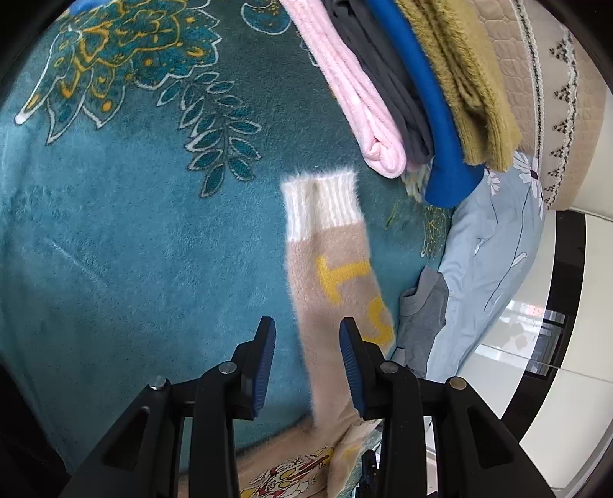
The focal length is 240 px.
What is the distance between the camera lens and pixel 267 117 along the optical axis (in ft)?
0.529

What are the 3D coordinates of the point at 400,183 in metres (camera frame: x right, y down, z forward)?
(0.143, -0.119, 0.317)

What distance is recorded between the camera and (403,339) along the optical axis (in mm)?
406

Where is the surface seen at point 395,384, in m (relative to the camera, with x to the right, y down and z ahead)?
(0.030, 0.040, 0.066)

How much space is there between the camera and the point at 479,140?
153 mm

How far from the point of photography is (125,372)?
0.121 meters

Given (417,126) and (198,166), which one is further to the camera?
(417,126)

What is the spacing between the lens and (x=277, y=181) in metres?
0.181

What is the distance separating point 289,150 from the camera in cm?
18.2

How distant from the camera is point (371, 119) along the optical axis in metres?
0.214

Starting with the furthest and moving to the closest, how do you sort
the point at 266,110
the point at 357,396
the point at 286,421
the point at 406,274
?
the point at 406,274
the point at 286,421
the point at 266,110
the point at 357,396

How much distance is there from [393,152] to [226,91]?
7.29 inches

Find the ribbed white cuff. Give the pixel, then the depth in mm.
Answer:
[322, 203], 195 mm

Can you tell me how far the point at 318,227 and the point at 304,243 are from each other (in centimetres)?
2.0

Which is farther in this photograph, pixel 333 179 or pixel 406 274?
pixel 406 274

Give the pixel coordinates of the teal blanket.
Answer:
[134, 249]

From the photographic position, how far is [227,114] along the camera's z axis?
0.139 metres

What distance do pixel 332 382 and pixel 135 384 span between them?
189 millimetres

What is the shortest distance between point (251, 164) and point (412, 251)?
0.315 m
